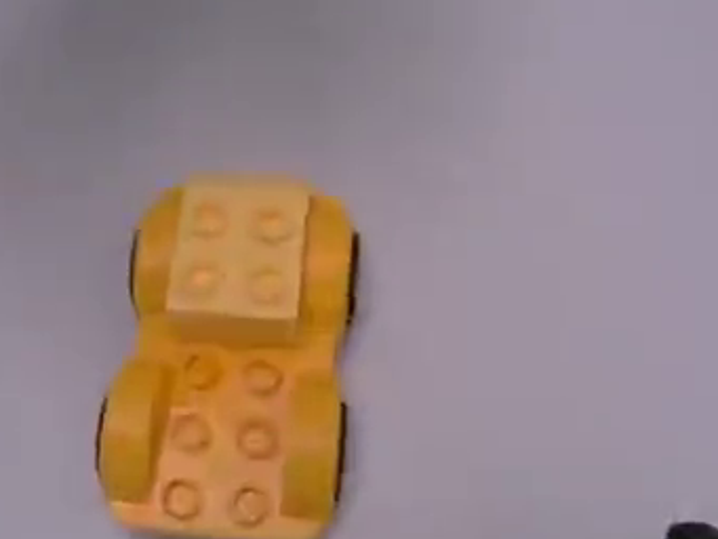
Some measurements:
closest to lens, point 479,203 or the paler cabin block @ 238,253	the paler cabin block @ 238,253
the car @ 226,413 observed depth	7.8 inches
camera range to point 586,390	9.3 inches
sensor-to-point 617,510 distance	8.8 inches
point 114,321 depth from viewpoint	9.2 inches
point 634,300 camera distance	9.8 inches
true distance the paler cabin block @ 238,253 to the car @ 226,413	1.5 inches
